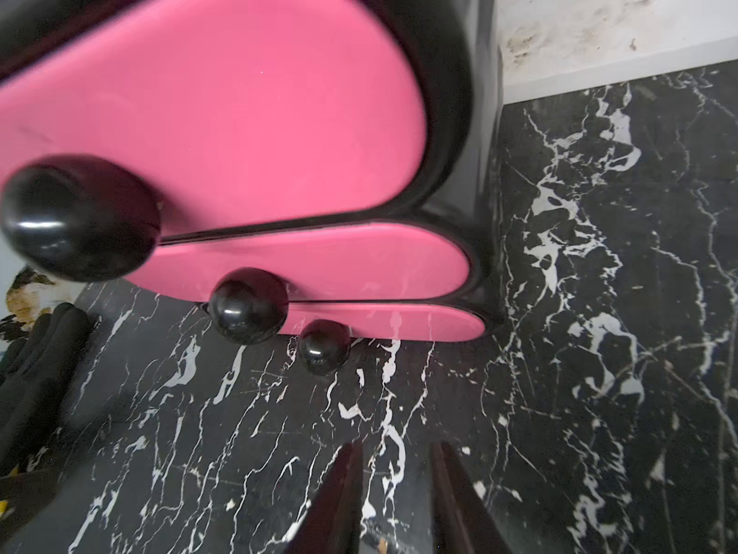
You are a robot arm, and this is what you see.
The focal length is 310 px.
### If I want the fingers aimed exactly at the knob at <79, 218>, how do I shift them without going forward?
Left 0.074m, up 0.068m

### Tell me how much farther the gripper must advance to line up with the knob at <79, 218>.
0.007m

